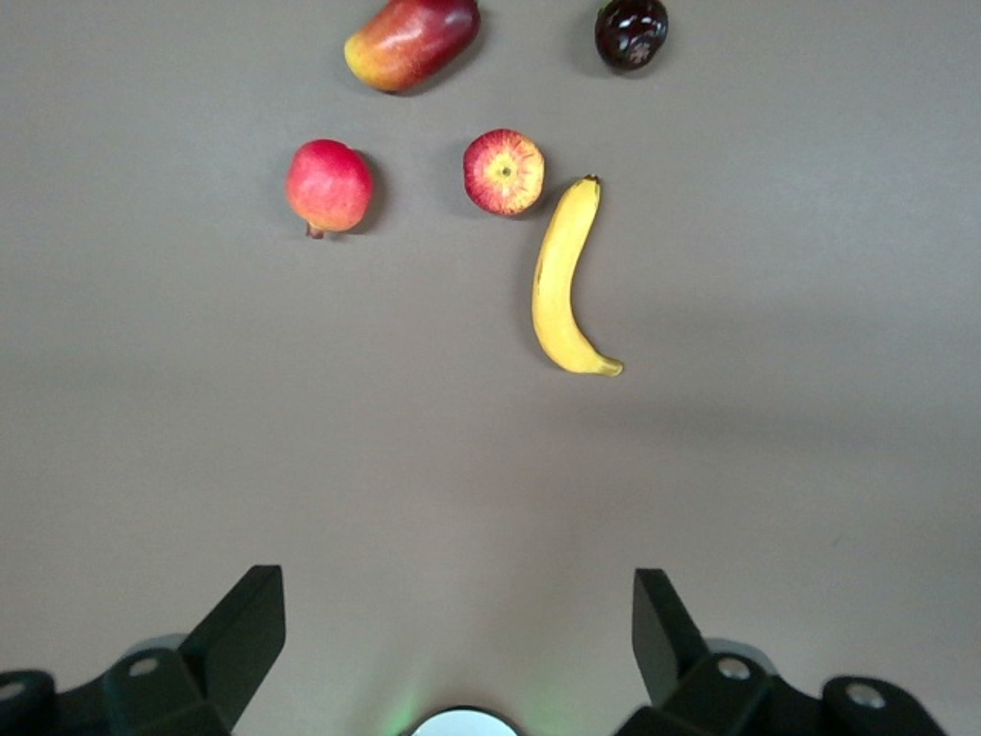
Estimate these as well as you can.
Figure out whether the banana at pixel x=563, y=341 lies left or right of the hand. Right
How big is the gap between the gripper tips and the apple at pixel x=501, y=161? Roughly 0.416 metres
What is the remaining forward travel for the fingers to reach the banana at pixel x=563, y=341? Roughly 0.410 metres
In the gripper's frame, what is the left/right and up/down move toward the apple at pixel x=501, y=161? 0.015 metres right; 0.212 metres up
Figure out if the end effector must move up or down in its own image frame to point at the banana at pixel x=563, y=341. Up
